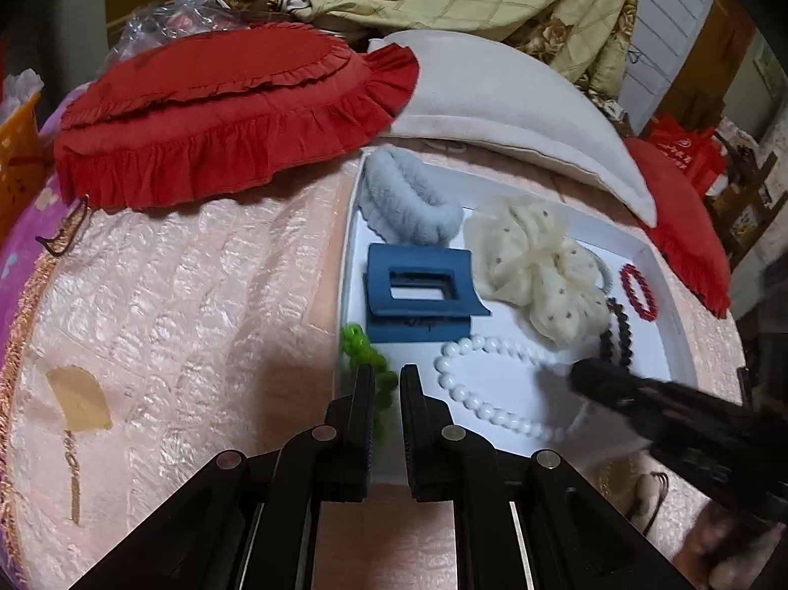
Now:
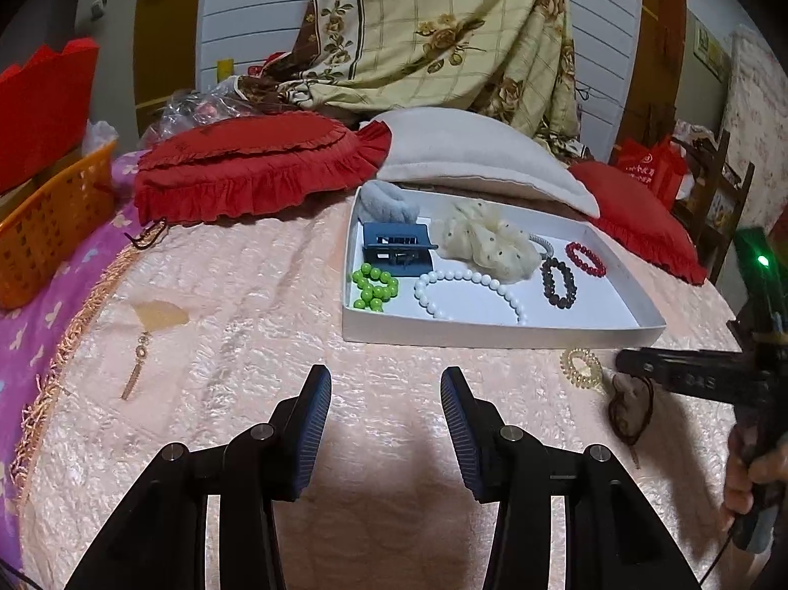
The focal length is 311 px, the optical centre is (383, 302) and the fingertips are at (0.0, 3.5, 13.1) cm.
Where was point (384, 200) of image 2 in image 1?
[407, 202]
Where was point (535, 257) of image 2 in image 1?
[603, 312]
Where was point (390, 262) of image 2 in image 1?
[409, 322]
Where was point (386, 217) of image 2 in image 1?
[408, 231]
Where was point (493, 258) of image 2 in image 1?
[558, 323]
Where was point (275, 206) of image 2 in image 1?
[227, 188]
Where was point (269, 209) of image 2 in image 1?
[219, 193]
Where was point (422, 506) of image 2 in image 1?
out of view
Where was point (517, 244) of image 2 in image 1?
[585, 290]
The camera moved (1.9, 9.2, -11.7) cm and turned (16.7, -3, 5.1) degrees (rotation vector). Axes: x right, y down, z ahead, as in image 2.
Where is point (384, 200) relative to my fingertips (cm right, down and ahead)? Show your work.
Same point in image 1: (407, 202)
Lens distortion: small
Without the rotation = (407, 202) rotated by (-16.7, 3, -5.1) degrees = (417, 293)
Parallax in y = 293 − 200 = 93 px
Pixels from centre = 293 − 302 = -9 px
Depth = (focal length × move down − pixels from centre × move ahead) ÷ parallax = (311 × 9.2 − (-9) × (-11.7)) ÷ 93 = (2861.2 − 105.3) ÷ 93 = 2755.9 ÷ 93 = 29.6 cm
Right of the camera ≈ 0.1 cm
Down from the camera ≈ -10.1 cm
From the fingertips = (right, down, depth) − fingertips = (0.1, -10.1, 29.6) − (0.0, 3.5, 13.1) = (0.1, -13.6, 16.5) cm
Between the fingers? no
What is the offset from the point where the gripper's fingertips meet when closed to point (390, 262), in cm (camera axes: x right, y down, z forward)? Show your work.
Same point in image 1: (409, 322)
Lens distortion: small
Without the rotation = (409, 322) rotated by (-16.7, 3, -5.1) degrees = (434, 414)
Parallax in y = 414 − 262 = 152 px
Pixels from centre = 414 − 302 = 112 px
Depth = (focal length × move down − pixels from centre × move ahead) ÷ parallax = (311 × 9.2 − 112 × (-11.7)) ÷ 152 = (2861.2 − (-1310.4)) ÷ 152 = 4171.6 ÷ 152 = 27.4 cm
Right of the camera = (x − centre x) × depth ÷ focal length = (390 − 383) × 27.4 ÷ 311 = 0.6 cm
Down from the camera = (y − centre y) × depth ÷ focal length = (262 − 302) × 27.4 ÷ 311 = -3.5 cm
From the fingertips = (right, down, depth) − fingertips = (0.6, -3.5, 27.4) − (0.0, 3.5, 13.1) = (0.6, -7.0, 14.3) cm
Between the fingers? no
